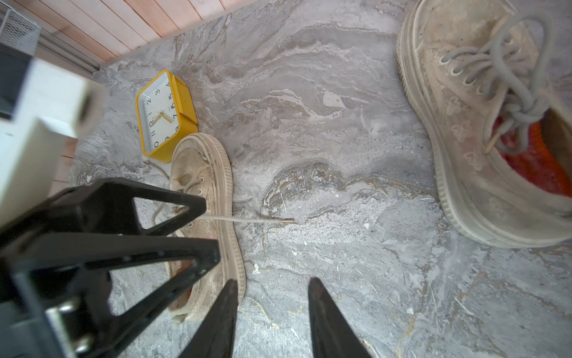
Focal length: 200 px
[request] Is it true that the yellow clock seen at (x=164, y=103) is anywhere but the left half of the image?
Options: no | yes
[reply] no
[request] Suppose a robot must pull the yellow clock seen at (x=164, y=103), not push it, so it lines up with the image centre. Which side of the yellow clock seen at (x=164, y=103) should the gripper hold, left or right?
Options: left | right
[reply] right
[request] Suppose a haze effect is added that grows stronger toward the bottom of the picture; which of the beige shoe seen at (x=201, y=173) or the yellow clock seen at (x=164, y=103) looks hazier?
Options: the beige shoe | the yellow clock
[reply] the beige shoe
